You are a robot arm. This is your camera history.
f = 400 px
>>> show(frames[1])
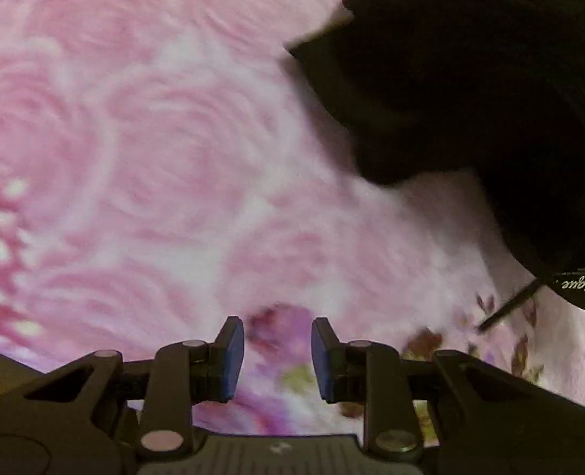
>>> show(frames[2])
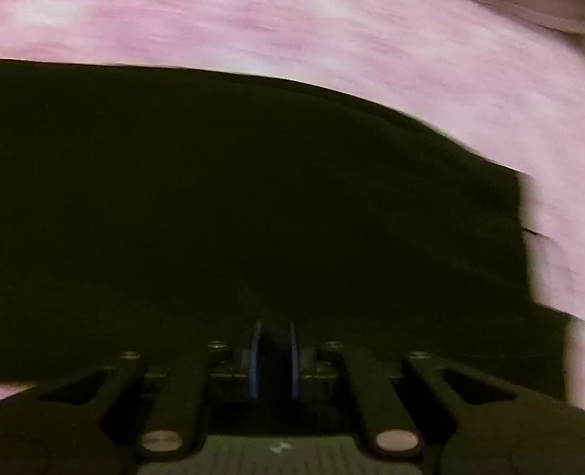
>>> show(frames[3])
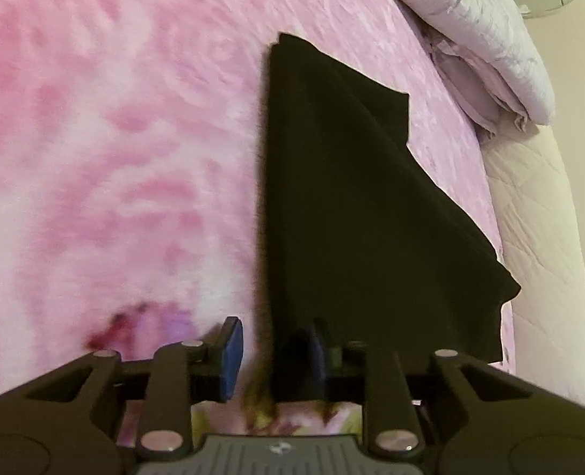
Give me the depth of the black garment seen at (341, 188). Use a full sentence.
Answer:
Measured from the camera, the black garment seen at (341, 188) is 9.7 inches away.
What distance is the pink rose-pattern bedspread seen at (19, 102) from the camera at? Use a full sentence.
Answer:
Relative to the camera, the pink rose-pattern bedspread seen at (19, 102) sits at a depth of 4.2 inches.
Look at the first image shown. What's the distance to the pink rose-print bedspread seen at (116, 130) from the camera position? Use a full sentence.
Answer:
The distance from the camera to the pink rose-print bedspread seen at (116, 130) is 9.8 inches.
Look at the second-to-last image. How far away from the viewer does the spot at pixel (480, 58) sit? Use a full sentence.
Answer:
Along the camera's viewing axis, the spot at pixel (480, 58) is 17.7 inches out.
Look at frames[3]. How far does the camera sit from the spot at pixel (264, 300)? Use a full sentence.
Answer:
The scene depth at the spot at pixel (264, 300) is 7.5 inches.
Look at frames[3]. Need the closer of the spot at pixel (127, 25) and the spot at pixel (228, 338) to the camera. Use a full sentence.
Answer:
For the spot at pixel (127, 25) versus the spot at pixel (228, 338), closer to the camera is the spot at pixel (228, 338).
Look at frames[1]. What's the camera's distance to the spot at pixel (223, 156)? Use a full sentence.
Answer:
The distance between the lens and the spot at pixel (223, 156) is 11.0 inches.
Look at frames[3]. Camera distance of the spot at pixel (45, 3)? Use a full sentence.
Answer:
In camera coordinates, the spot at pixel (45, 3) has a depth of 4.7 inches.
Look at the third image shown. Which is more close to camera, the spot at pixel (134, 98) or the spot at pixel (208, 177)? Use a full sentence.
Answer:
Of the spot at pixel (134, 98) and the spot at pixel (208, 177), the camera is closer to the spot at pixel (134, 98).
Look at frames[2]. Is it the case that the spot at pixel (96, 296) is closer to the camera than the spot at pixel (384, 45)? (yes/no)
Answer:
yes
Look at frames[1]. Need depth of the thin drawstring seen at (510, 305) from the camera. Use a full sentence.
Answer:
The camera is separated from the thin drawstring seen at (510, 305) by 13.9 inches.
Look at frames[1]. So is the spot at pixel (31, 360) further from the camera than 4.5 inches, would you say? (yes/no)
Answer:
yes
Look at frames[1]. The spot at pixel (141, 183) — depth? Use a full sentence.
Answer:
Relative to the camera, the spot at pixel (141, 183) sits at a depth of 9.9 inches.
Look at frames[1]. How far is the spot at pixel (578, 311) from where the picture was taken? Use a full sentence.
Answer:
As far as I can tell, the spot at pixel (578, 311) is 16.5 inches from the camera.
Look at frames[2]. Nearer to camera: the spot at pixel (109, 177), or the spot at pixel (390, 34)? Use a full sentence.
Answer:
From the camera's viewpoint, the closer of the spot at pixel (109, 177) and the spot at pixel (390, 34) is the spot at pixel (109, 177).
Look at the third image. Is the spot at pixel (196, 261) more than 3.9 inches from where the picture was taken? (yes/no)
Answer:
yes
